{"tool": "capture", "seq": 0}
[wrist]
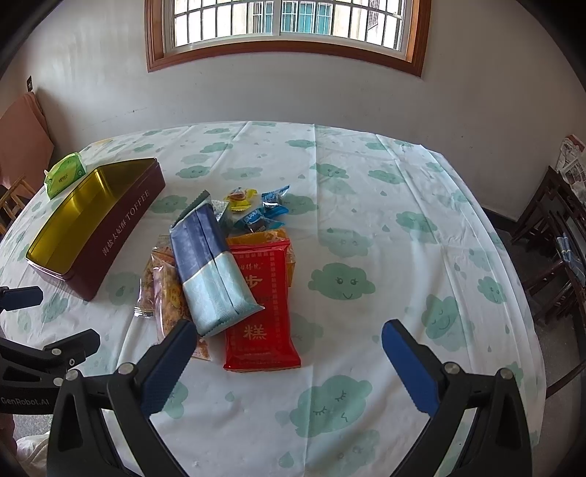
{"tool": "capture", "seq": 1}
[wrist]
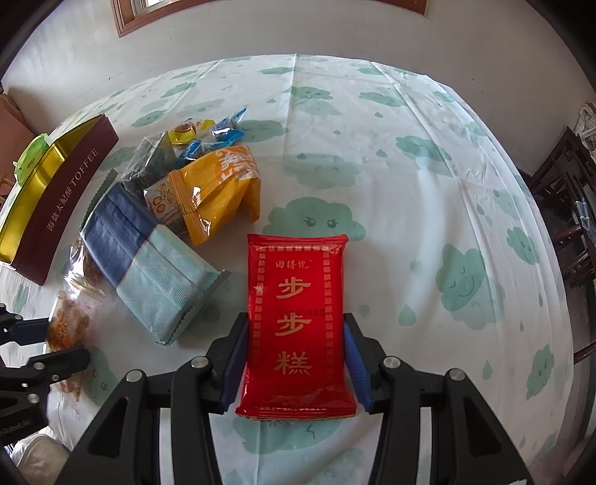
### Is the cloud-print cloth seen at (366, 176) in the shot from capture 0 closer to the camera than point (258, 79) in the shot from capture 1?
no

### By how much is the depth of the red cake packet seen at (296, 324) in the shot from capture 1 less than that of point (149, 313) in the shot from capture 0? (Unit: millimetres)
70 millimeters

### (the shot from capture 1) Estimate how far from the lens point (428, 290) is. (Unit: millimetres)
133 millimeters

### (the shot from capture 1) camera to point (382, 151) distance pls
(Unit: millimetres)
192 millimeters

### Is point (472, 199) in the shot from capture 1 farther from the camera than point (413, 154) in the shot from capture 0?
no

